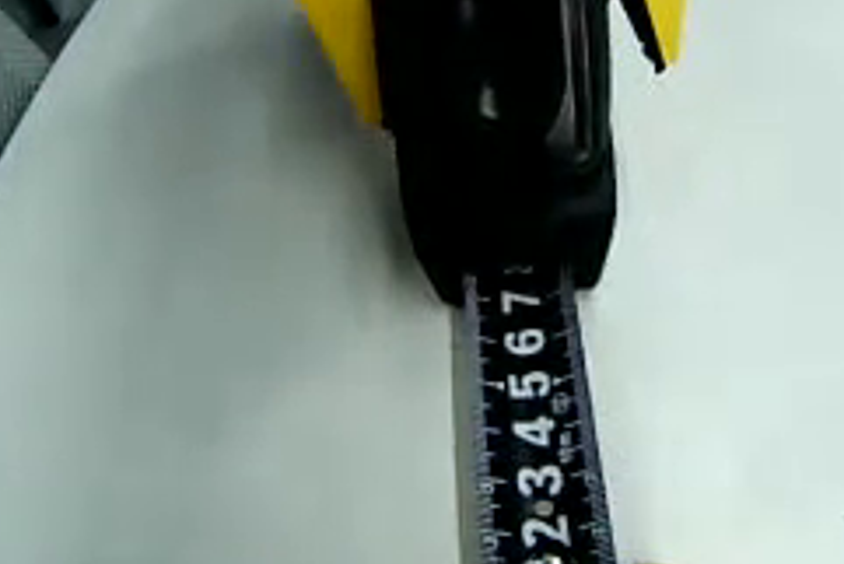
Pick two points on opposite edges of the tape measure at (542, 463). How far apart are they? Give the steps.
Real size ≈ 2.3 cm
Endpoints: (471, 472), (596, 457)
Size in pixels = sqrt((596 - 471)^2 + (472 - 457)^2) = 126 px
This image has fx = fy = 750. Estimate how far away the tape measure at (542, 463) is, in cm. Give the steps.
Depth = focal length * real size / size in pixels = 750 * 2.3 / 126 = 13.7 cm
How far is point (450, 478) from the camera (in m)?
0.139
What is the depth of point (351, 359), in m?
0.158
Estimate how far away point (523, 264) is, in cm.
15.1
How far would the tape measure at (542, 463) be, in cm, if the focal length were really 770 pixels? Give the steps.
Depth = focal length * real size / size in pixels = 770 * 2.3 / 126 = 14.1 cm
